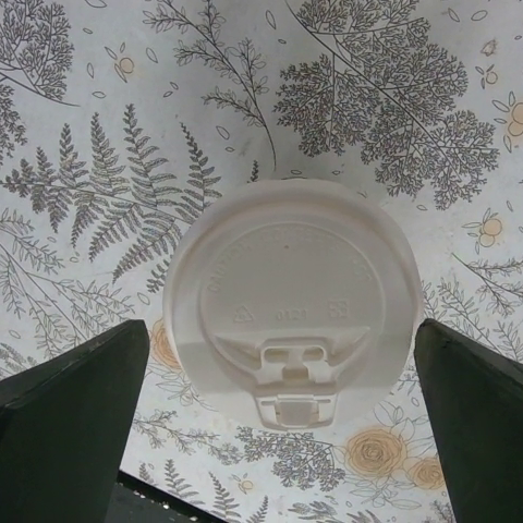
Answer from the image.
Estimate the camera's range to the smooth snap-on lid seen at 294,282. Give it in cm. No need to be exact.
15 centimetres
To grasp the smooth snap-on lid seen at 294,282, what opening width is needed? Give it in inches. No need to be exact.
3 inches
